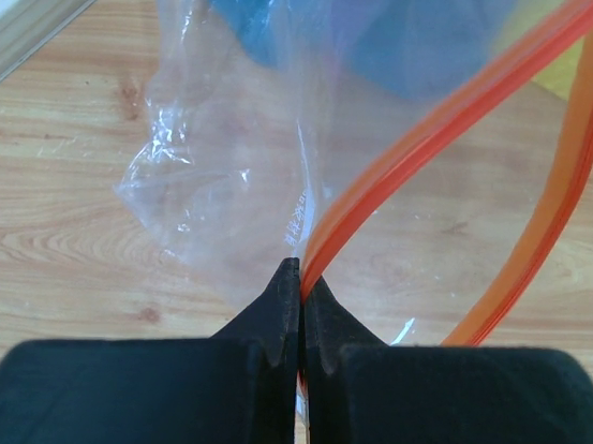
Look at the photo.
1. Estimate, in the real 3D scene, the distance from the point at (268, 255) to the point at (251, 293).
3.4 centimetres
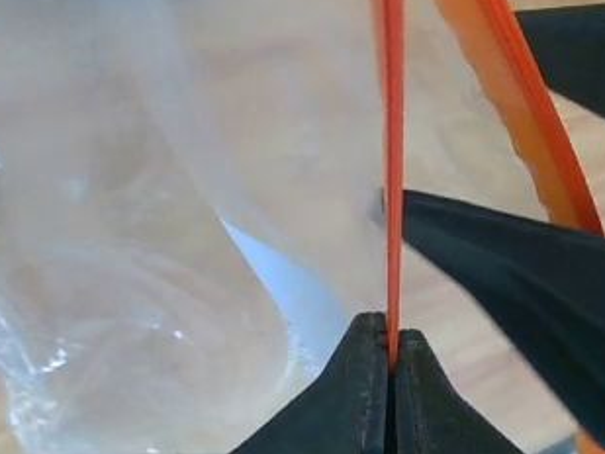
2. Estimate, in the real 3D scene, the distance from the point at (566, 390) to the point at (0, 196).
28.1 centimetres
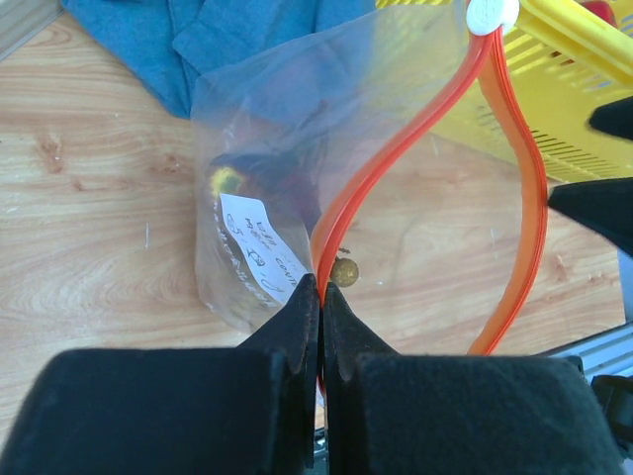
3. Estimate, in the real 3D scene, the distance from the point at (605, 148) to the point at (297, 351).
48.1 centimetres
